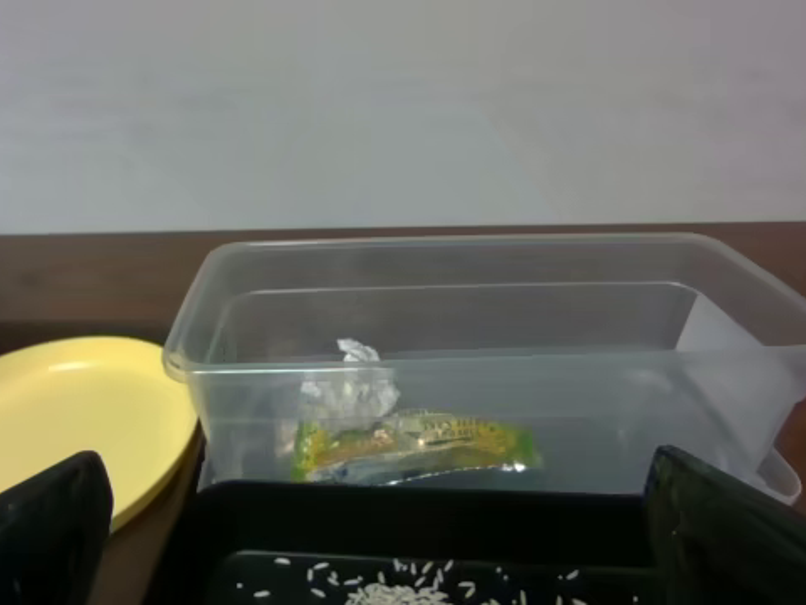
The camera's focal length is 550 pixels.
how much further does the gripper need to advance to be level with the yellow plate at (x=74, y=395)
About 235 mm.

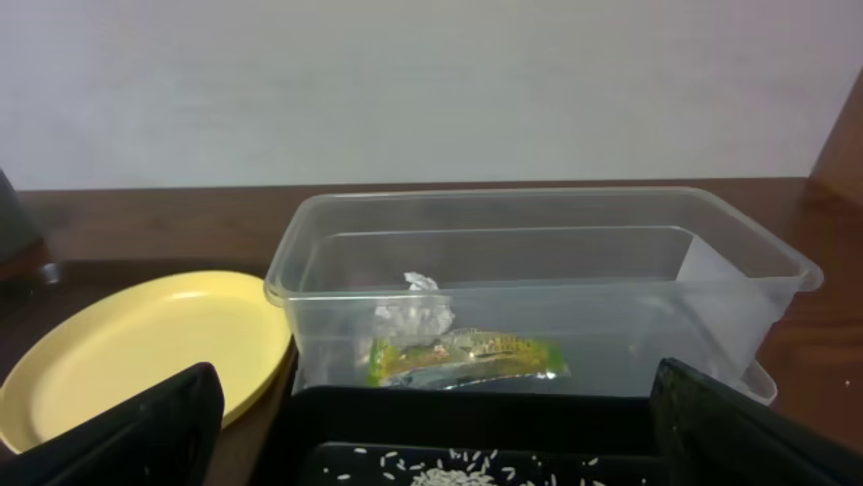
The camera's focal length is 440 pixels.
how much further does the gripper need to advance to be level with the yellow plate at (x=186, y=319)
About 233 mm.

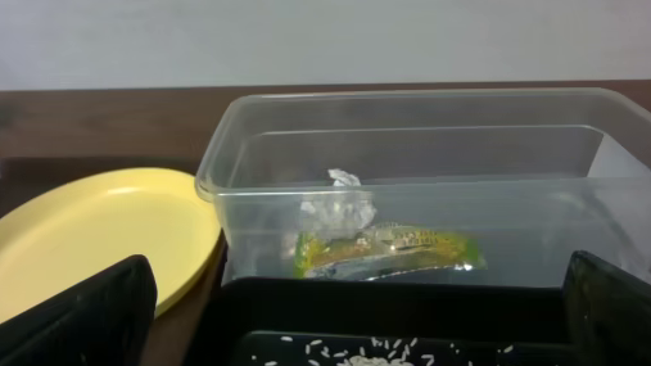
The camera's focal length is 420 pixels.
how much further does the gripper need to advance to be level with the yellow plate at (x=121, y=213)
About 233 mm.

